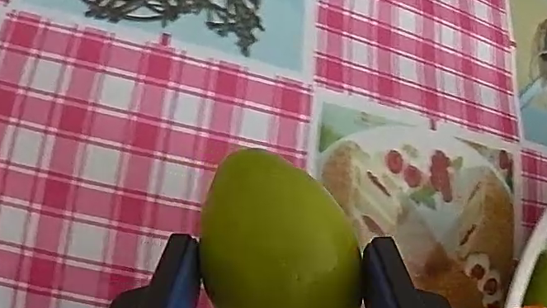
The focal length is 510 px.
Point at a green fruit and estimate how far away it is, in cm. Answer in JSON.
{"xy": [277, 261], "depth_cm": 10.7}
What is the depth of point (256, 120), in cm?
19.0
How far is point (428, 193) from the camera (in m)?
0.211
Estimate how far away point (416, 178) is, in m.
0.211
